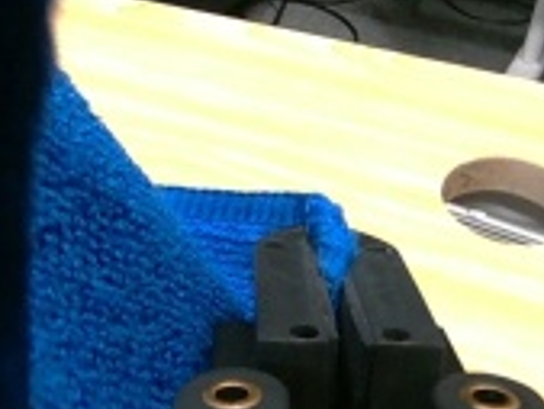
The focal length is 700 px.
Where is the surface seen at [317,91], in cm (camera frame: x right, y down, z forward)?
(2.0, -5.0, 32.0)

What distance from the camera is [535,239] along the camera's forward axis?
24.6 cm

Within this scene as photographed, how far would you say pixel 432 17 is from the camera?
67.71 inches

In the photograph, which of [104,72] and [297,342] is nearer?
[297,342]

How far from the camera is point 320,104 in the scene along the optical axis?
31.1 cm

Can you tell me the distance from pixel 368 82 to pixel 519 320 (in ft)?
0.475

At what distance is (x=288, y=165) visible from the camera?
279mm

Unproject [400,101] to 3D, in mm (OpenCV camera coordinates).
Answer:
(56, -45, 313)

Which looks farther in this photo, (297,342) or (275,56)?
(275,56)

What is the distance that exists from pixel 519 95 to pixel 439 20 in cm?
147.6

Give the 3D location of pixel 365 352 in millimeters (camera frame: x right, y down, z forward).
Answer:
(10, 16, 77)

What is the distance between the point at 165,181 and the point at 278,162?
0.045 meters

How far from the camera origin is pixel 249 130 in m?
0.298

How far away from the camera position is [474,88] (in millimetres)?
320

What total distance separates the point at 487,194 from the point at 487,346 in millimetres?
73

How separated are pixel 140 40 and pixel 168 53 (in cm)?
2.1

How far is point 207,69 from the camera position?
0.336m

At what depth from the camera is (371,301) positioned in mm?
87

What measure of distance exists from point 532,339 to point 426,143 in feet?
0.338

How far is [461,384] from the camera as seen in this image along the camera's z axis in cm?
7.2
